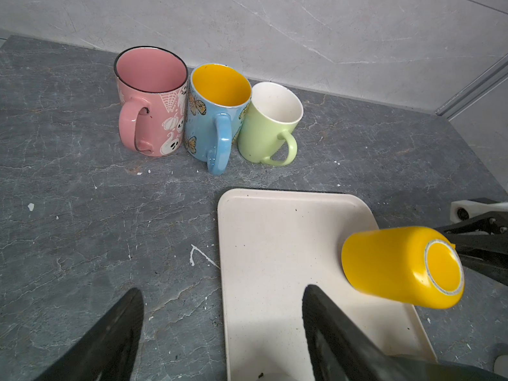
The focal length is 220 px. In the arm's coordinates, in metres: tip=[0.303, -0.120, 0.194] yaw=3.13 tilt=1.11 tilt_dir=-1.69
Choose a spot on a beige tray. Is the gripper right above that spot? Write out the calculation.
Beige tray: pixel (285, 232)
Where the gripper would land: (185, 329)
Offset right in the picture: about 0.137 m
Offset up in the picture: about 0.115 m
Picture right, in the arm's axes = (cos(yaw), sin(yaw)) = (cos(3.13), sin(3.13)) = (-1.000, 0.012)
Picture up, in the arm's axes = (-sin(yaw), cos(yaw)) = (-0.012, -1.000)
Move = offset right * picture right + offset up * picture up = 0.137 * (-1.000, 0.012) + 0.115 * (-0.012, -1.000) = (-0.138, -0.113) m
Target = tip + move = (0.303, -0.120) + (-0.138, -0.113) = (0.165, -0.233) m
Distance to move = sqrt((-0.138)^2 + (-0.113)^2) = 0.178 m
Lined up (within 0.02 m)? 0.178 >= 0.02, so no
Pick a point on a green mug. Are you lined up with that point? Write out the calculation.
Green mug: pixel (274, 100)
Where the gripper would land: (185, 329)
Offset right in the picture: about 0.107 m
Offset up in the picture: about 0.286 m
Picture right, in the arm's axes = (cos(yaw), sin(yaw)) = (cos(3.13), sin(3.13)) = (-1.000, 0.012)
Picture up, in the arm's axes = (-sin(yaw), cos(yaw)) = (-0.012, -1.000)
Move = offset right * picture right + offset up * picture up = 0.107 * (-1.000, 0.012) + 0.286 * (-0.012, -1.000) = (-0.110, -0.285) m
Target = tip + move = (0.303, -0.120) + (-0.110, -0.285) = (0.193, -0.405) m
Distance to move = sqrt((-0.110)^2 + (-0.285)^2) = 0.305 m
Lined up (within 0.02 m)? 0.305 >= 0.02, so no
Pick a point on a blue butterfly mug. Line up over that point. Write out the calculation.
Blue butterfly mug: pixel (221, 89)
Where the gripper would land: (185, 329)
Offset right in the picture: about 0.018 m
Offset up in the picture: about 0.280 m
Picture right, in the arm's axes = (cos(yaw), sin(yaw)) = (cos(3.13), sin(3.13)) = (-1.000, 0.012)
Picture up, in the arm's axes = (-sin(yaw), cos(yaw)) = (-0.012, -1.000)
Move = offset right * picture right + offset up * picture up = 0.018 * (-1.000, 0.012) + 0.280 * (-0.012, -1.000) = (-0.021, -0.280) m
Target = tip + move = (0.303, -0.120) + (-0.021, -0.280) = (0.282, -0.400) m
Distance to move = sqrt((-0.021)^2 + (-0.280)^2) = 0.281 m
Lined up before the move (within 0.02 m)? 0.281 >= 0.02, so no
